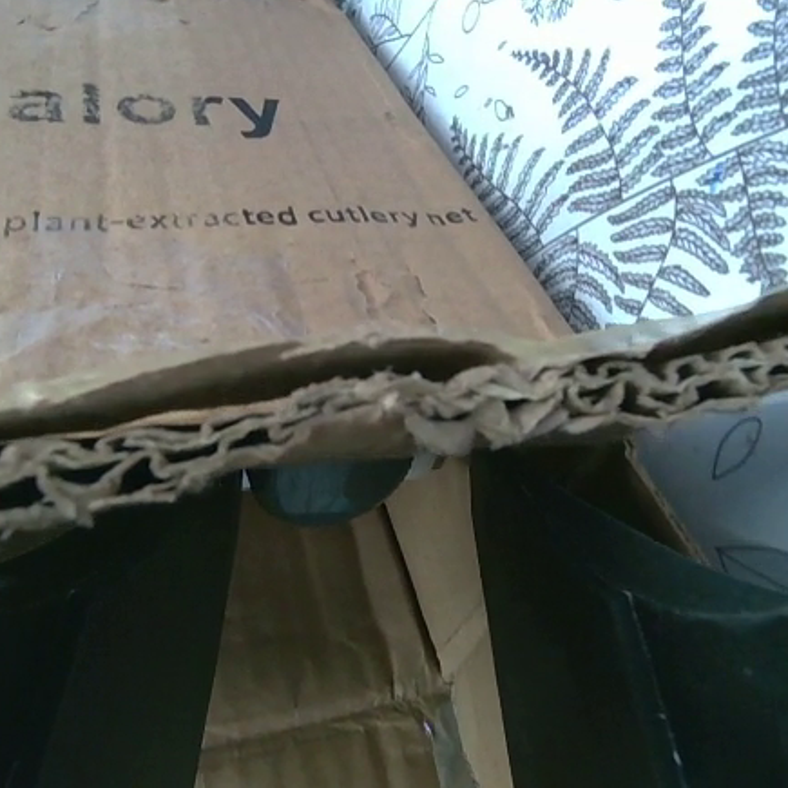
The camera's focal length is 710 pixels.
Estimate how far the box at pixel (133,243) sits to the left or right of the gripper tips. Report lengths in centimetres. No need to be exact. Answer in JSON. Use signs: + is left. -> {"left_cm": 4}
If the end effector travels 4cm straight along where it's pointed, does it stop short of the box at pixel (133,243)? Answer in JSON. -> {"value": false}
